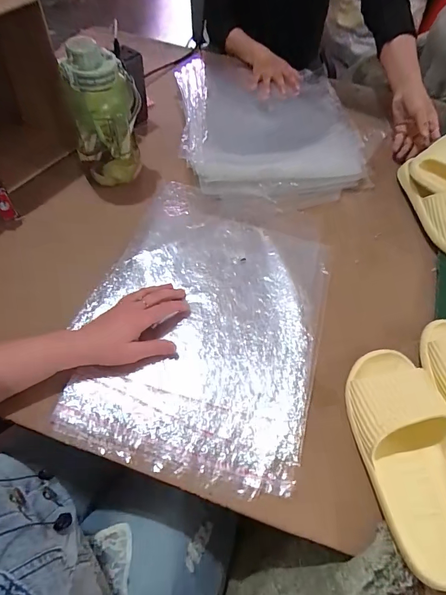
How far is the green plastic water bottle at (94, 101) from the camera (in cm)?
62.2
